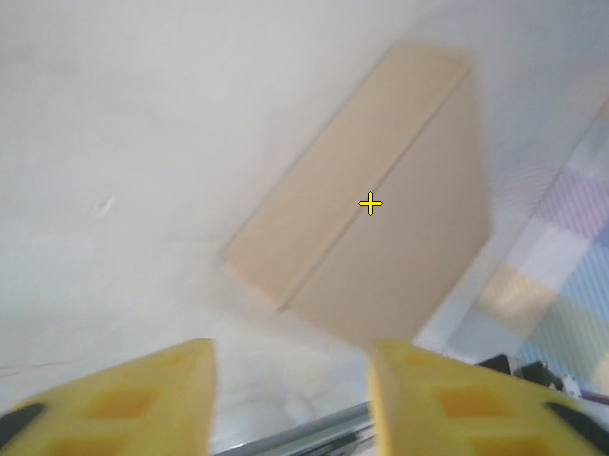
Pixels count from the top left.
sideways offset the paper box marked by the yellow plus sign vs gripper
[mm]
34mm to the right
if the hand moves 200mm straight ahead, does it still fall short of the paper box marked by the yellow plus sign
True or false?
False
